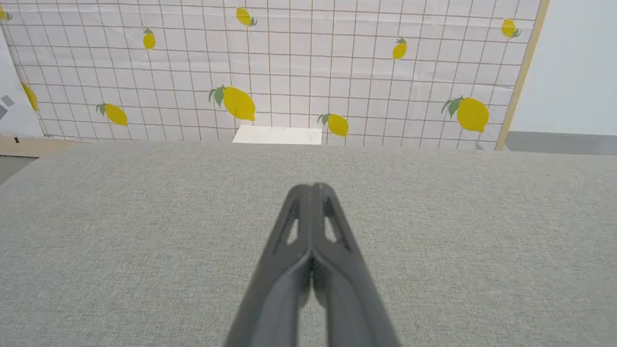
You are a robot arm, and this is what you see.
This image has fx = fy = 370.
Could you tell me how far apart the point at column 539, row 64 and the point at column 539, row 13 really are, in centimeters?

28.5 centimeters

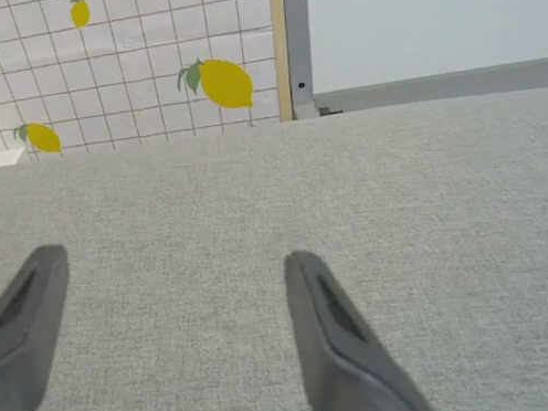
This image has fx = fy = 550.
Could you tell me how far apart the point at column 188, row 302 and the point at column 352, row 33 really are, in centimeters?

89.7 centimeters

